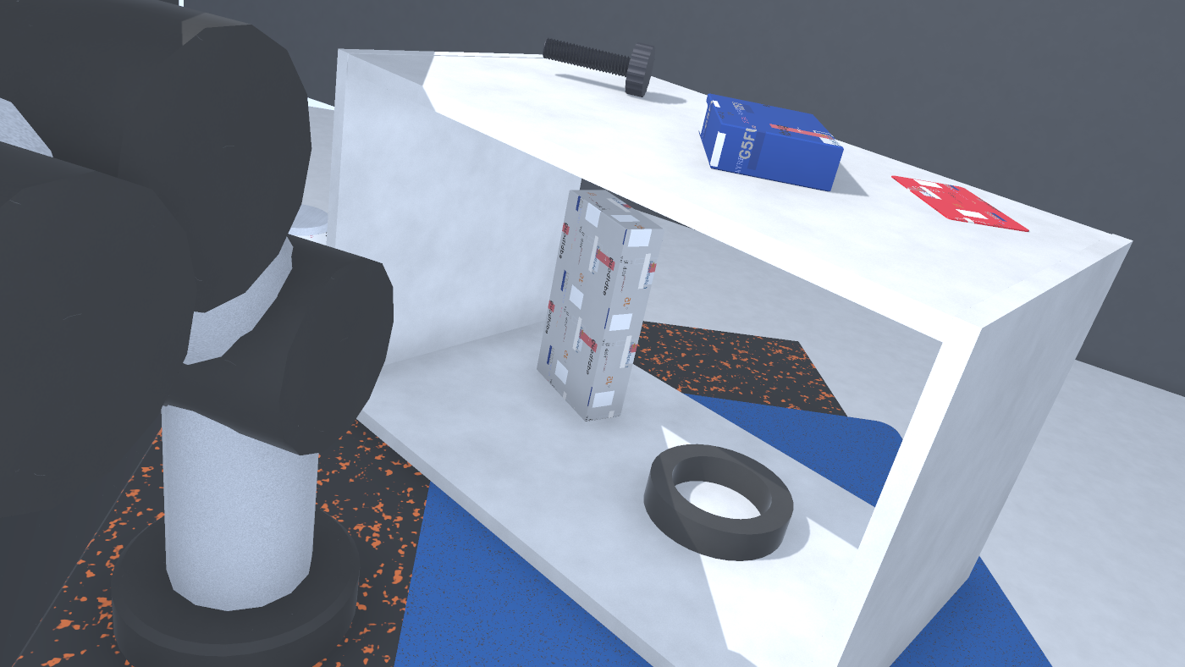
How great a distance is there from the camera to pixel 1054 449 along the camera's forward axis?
110.61 inches

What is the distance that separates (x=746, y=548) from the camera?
0.61 meters

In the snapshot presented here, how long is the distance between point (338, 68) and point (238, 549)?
344mm

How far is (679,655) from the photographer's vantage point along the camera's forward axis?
52.6 centimetres

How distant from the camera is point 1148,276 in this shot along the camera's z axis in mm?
3354

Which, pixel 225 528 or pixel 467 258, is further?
pixel 467 258

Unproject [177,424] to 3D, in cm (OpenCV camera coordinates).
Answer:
(-19.9, 4.4, 42.0)

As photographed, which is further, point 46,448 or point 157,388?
point 157,388

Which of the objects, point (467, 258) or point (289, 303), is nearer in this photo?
point (289, 303)

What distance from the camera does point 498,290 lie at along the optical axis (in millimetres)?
831

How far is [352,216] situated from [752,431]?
0.40 metres

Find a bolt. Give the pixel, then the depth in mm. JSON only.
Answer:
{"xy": [608, 62], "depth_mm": 662}

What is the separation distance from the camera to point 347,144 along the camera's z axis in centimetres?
63.9

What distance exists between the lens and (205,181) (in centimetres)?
28.9

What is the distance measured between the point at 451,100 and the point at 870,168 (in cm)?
28.4

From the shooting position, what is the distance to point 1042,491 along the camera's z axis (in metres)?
2.56

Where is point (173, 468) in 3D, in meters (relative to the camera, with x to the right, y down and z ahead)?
(-0.208, 0.067, 0.433)

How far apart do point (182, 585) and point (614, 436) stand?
1.182 ft
